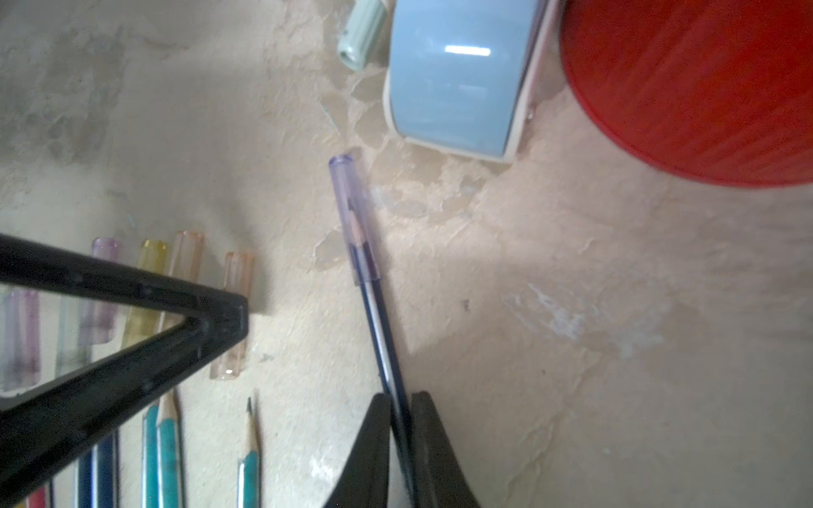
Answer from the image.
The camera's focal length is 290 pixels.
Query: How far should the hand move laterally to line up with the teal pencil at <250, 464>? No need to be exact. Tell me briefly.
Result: It comes to 2 inches left.
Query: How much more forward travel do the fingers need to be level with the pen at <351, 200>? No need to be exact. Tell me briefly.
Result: 2 inches in the pointing direction.
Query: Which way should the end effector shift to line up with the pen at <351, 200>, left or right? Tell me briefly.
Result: My answer: left.
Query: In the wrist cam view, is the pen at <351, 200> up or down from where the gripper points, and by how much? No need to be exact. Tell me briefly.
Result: You need 2 inches up.
